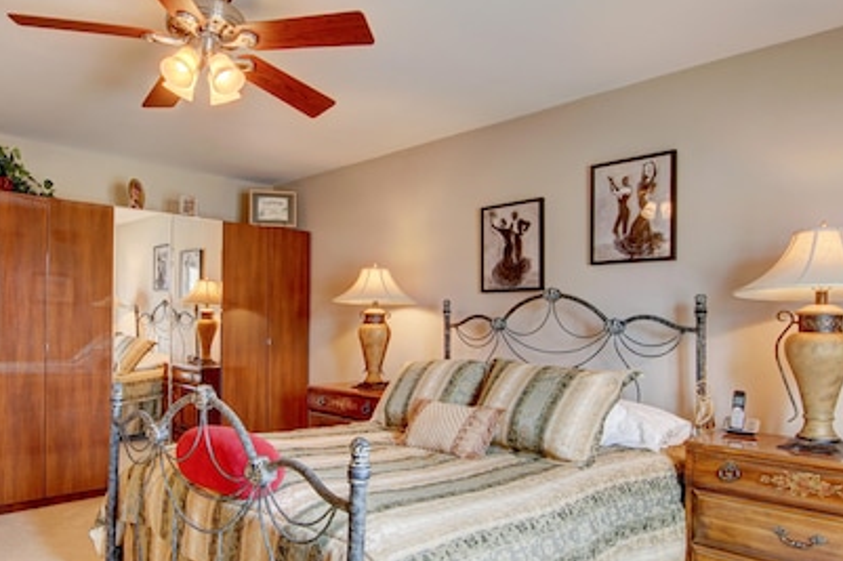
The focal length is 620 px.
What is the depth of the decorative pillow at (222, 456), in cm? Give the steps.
Opposite edges: (176, 443), (282, 480)
Real size ≈ 36.0 cm
Size in the image = √((282 - 176)² + (480 - 443)²) = 112 px
Depth = focal length × real size / size in the image = 620 × 36.0 / 112 = 199.3 cm
